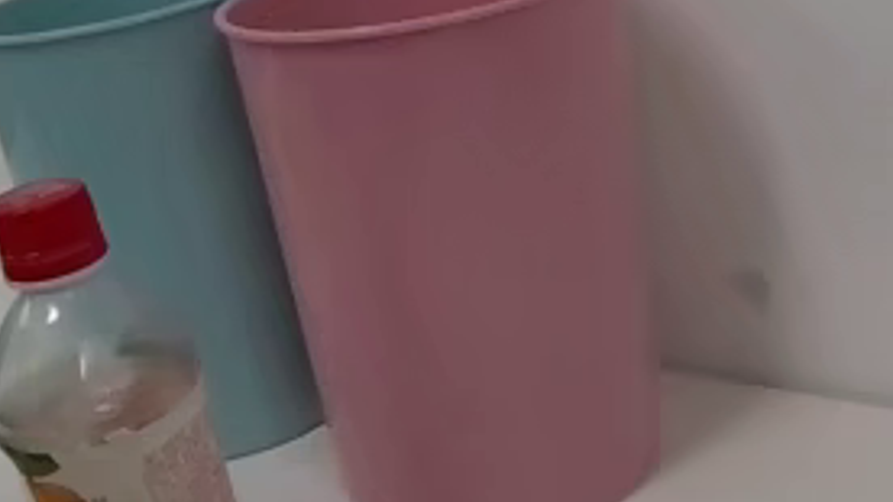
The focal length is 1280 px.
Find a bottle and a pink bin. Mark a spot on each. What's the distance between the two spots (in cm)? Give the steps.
Bottle: pixel (124, 464), depth ≈ 38.2 cm
Pink bin: pixel (451, 186), depth ≈ 46.3 cm
Gap across the image ≈ 13.6 cm
Depth gap = 46.3 - 38.2 = 8.1 cm
Distance = √(gap across the image² + depth gap²) = √(13.6² + 8.1²) = 15.8 cm
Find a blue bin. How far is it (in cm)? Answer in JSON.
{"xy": [140, 92], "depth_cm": 54.5}
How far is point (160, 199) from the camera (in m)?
0.57
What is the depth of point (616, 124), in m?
0.49
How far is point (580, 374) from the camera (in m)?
0.51
